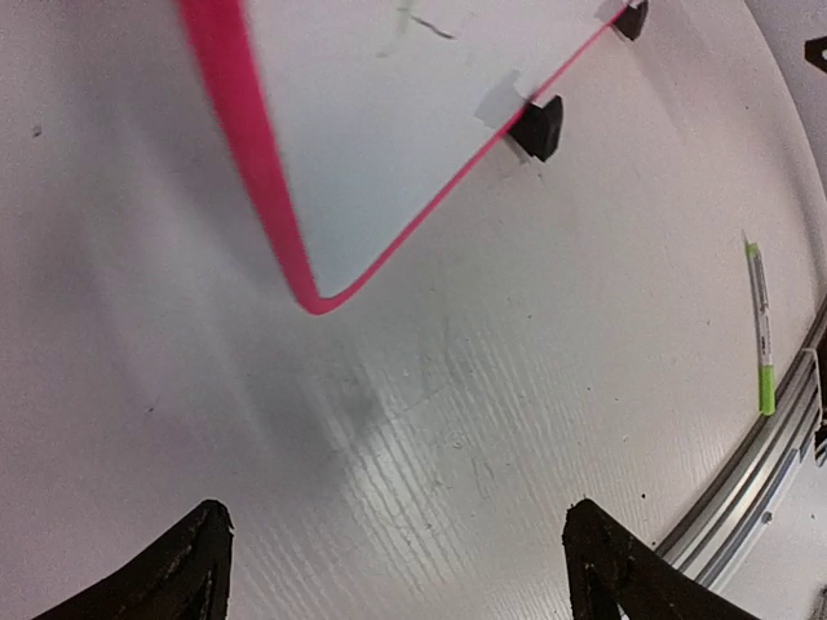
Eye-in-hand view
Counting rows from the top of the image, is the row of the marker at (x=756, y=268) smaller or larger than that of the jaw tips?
smaller

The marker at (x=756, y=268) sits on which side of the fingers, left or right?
right

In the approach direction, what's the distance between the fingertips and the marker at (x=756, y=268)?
about 204 mm

